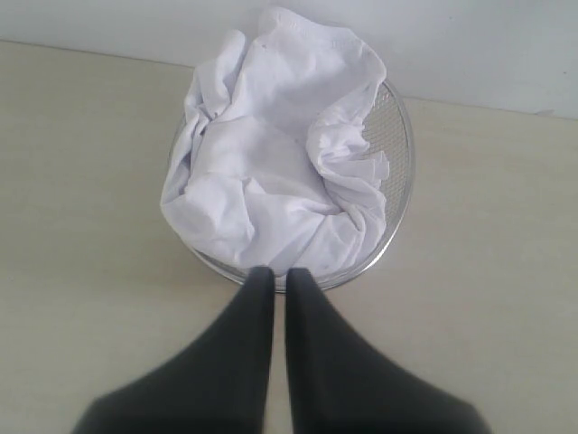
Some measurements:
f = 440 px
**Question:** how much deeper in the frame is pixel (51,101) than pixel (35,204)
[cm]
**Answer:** 8.2

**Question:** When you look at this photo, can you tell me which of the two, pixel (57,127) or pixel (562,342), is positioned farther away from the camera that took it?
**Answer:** pixel (57,127)

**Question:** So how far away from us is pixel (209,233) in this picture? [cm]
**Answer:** 30.1

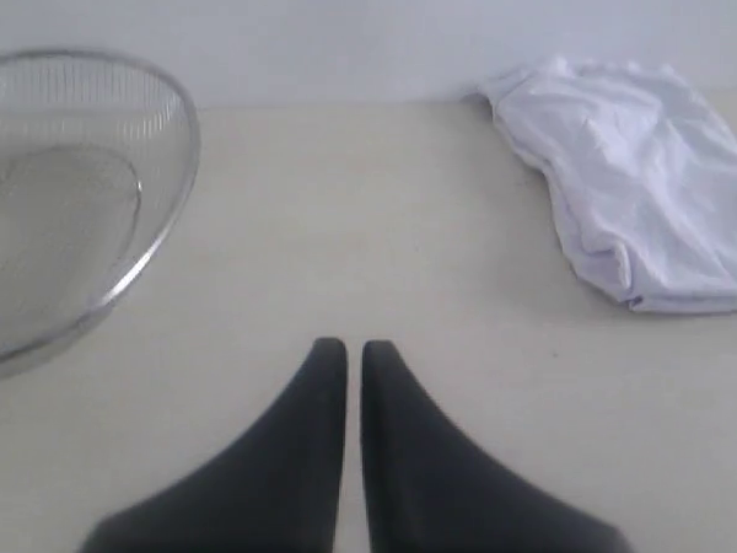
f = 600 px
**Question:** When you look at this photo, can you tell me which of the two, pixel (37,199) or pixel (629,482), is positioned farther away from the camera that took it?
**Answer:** pixel (37,199)

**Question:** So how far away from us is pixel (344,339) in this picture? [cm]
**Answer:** 40.8

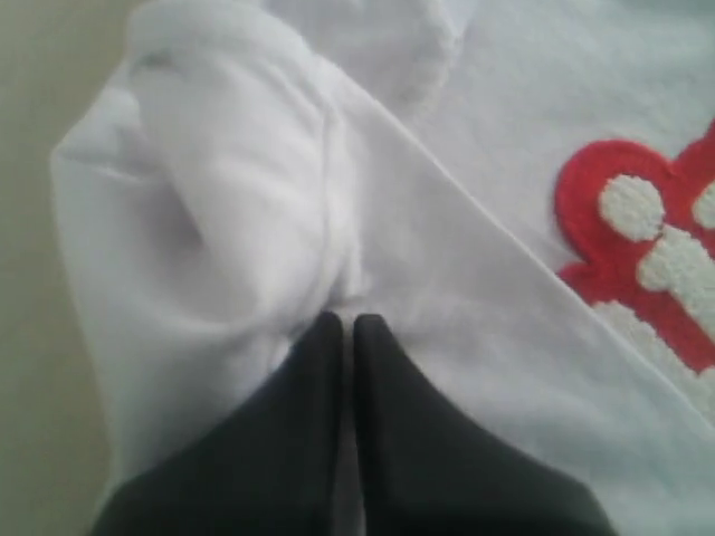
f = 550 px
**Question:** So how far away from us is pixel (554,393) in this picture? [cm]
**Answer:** 13.0

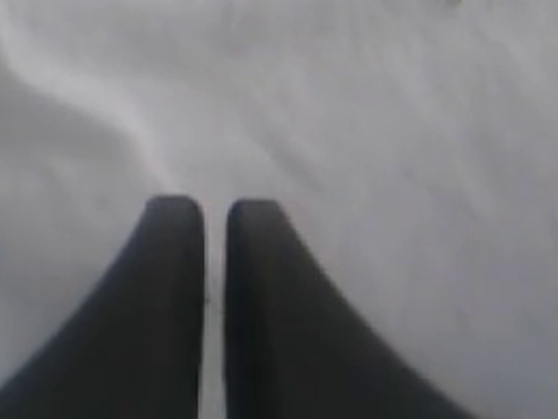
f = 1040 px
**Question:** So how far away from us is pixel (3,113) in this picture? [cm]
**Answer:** 18.5

